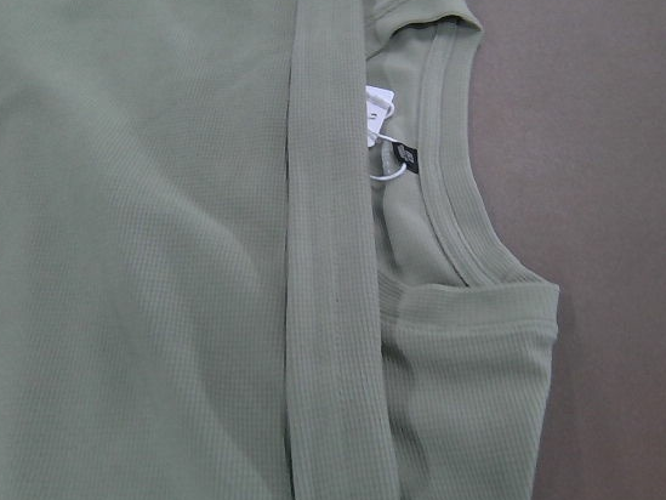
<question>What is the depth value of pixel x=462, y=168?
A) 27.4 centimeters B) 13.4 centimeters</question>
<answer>A)</answer>
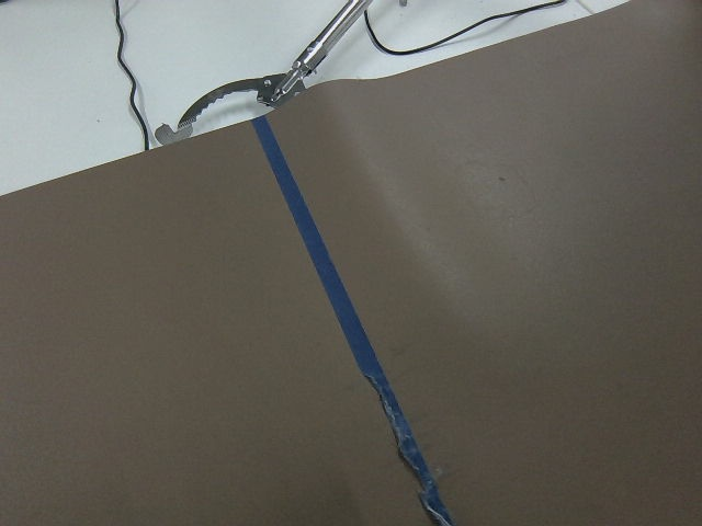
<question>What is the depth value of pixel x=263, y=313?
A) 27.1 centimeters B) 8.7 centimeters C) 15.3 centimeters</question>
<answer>A)</answer>
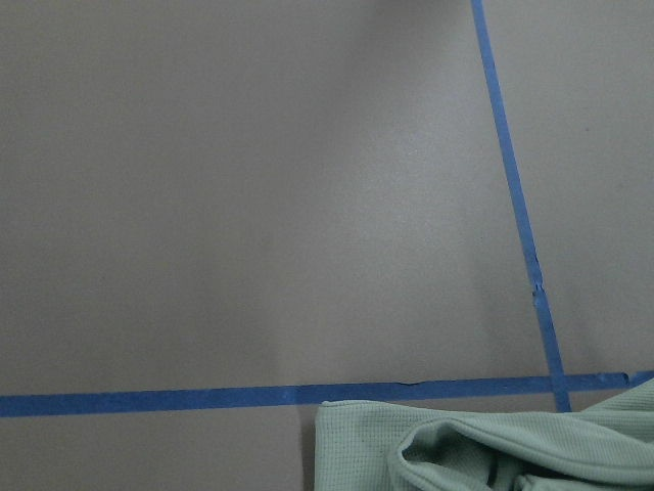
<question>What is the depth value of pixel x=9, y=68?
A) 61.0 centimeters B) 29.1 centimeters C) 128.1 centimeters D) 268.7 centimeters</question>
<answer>B)</answer>
